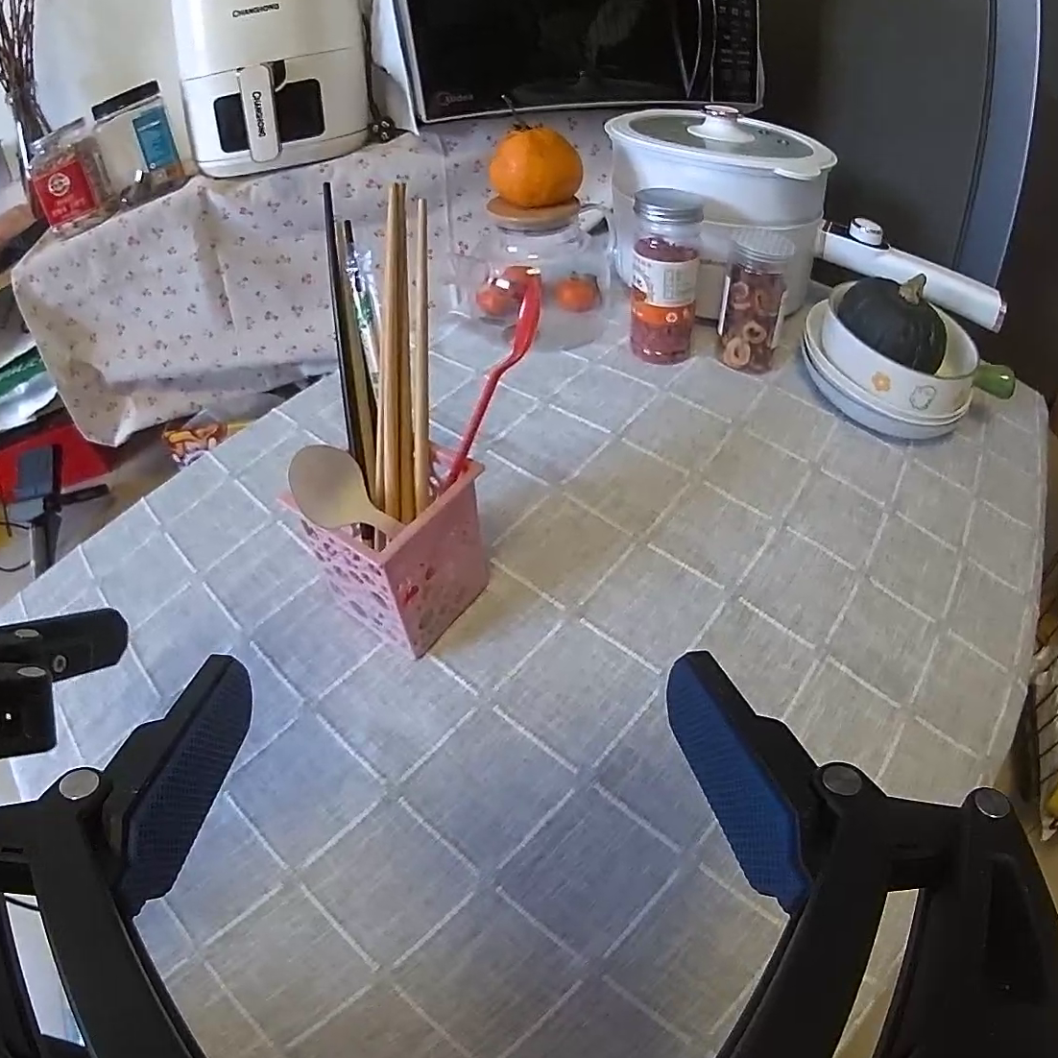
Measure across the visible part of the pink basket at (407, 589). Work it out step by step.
Physical size ≈ 9.4 cm
Edges: (324, 582), (484, 551)
Apparent size = √((484 - 324)² + (582 - 551)²) = 163 px
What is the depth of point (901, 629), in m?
0.29
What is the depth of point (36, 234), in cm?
60.3
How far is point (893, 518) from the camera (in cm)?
35.0
